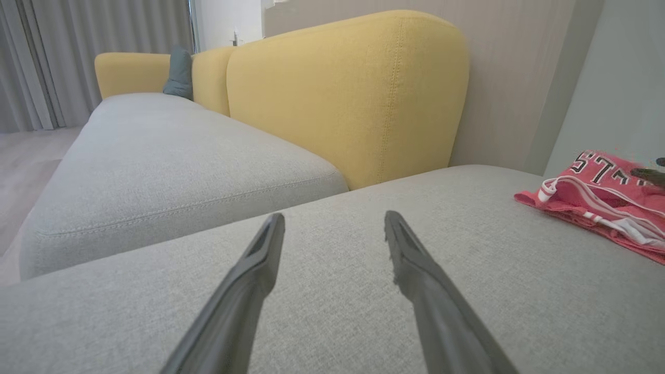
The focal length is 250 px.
Need the closer of the spot at 298,294 and the spot at 228,88 to the camera. Answer: The spot at 298,294 is closest.
How much more distant from the viewpoint is the spot at 59,34 than the spot at 457,223? Answer: Just about 193.2 centimetres.
Report the depth value at the spot at 507,316. Answer: About 16.6 centimetres.
